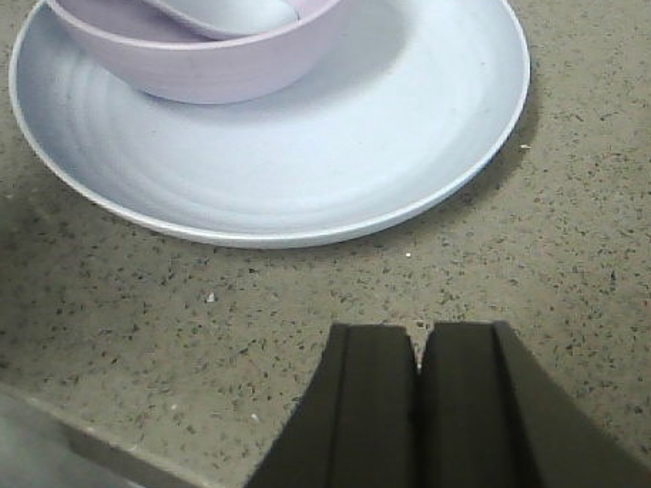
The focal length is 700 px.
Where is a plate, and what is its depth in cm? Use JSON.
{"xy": [331, 160], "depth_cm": 30.3}
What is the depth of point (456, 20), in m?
0.360
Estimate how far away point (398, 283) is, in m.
0.270
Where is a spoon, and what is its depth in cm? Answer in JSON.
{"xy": [221, 14], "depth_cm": 34.8}
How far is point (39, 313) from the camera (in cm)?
25.0
